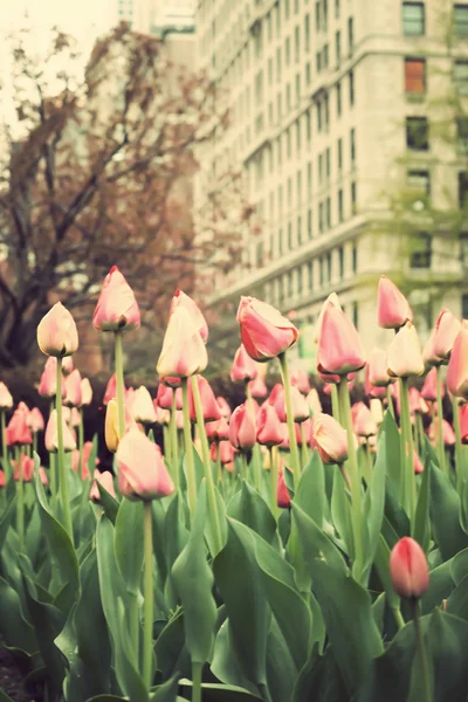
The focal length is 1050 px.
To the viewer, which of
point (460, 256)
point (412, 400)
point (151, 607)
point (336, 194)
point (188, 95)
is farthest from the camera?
point (336, 194)

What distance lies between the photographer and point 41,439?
24.3 ft

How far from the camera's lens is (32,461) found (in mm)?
4359

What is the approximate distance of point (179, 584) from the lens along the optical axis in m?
2.12

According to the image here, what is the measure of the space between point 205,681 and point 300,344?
14.9 m

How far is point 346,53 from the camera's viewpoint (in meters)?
59.6

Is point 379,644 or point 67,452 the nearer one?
point 379,644

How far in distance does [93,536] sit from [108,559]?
774 mm

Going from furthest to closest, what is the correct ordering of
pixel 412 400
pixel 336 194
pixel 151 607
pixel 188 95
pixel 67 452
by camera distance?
pixel 336 194, pixel 188 95, pixel 412 400, pixel 67 452, pixel 151 607

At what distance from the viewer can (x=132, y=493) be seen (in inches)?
77.4

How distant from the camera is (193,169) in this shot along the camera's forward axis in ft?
71.9

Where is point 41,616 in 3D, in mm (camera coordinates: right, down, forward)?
(-508, 700, 2766)

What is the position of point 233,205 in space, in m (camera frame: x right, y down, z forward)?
(-0.01, -3.04, 21.84)

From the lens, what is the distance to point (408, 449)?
2.81 meters

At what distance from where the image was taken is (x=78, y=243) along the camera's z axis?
59.9 ft

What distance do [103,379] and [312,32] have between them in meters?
60.3

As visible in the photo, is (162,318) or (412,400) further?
(162,318)

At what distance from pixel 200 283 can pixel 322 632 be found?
2686cm

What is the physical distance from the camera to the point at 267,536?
2.66 m

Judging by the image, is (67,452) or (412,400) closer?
(67,452)

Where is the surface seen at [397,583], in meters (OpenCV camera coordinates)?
(0.28, 0.40, 1.79)

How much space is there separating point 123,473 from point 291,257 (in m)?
65.6

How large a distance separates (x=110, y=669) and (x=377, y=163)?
55.2 m
